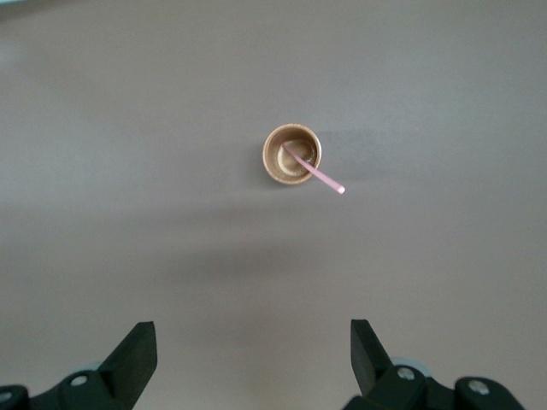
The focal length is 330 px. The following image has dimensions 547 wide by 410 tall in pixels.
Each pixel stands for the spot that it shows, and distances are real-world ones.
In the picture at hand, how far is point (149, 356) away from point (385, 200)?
1.619ft

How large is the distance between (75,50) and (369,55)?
52.8 cm

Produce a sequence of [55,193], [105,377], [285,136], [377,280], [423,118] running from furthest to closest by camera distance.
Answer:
1. [55,193]
2. [377,280]
3. [423,118]
4. [285,136]
5. [105,377]

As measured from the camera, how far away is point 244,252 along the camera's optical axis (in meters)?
0.61

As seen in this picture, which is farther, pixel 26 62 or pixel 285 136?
pixel 26 62

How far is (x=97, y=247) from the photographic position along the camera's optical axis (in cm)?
64.2

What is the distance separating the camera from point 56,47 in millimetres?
606

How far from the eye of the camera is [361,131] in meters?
0.56

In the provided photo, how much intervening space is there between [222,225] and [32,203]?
38.9 cm

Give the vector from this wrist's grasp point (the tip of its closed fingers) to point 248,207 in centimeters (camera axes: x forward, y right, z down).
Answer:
(43.3, -3.8, -5.8)

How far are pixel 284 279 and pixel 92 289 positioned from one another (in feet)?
1.26

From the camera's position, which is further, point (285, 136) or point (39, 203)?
point (39, 203)

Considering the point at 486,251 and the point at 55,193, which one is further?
the point at 55,193

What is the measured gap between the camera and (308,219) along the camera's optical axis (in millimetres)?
586

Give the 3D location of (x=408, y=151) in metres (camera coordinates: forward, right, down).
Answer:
(0.553, 0.222, -0.092)

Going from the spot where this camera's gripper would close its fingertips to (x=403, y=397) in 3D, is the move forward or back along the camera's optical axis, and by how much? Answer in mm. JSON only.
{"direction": "back", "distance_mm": 70}

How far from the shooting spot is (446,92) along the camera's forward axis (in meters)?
0.54

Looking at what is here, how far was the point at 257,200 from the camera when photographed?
1.945ft

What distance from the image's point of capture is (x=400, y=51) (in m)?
0.54

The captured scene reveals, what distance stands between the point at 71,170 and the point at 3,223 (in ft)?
0.62

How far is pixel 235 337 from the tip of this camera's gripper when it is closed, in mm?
506

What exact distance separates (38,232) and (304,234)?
20.76 inches

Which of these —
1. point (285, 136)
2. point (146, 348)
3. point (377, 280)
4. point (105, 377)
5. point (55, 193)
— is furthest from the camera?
point (55, 193)

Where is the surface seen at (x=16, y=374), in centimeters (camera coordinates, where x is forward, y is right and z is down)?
(69.7, -54.9, 35.7)

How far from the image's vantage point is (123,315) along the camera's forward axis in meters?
0.65

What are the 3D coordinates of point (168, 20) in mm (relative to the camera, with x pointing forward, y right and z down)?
(576, -188, -328)

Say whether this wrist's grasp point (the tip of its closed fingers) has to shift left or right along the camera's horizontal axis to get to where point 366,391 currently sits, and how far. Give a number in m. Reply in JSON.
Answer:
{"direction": "right", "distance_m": 0.046}
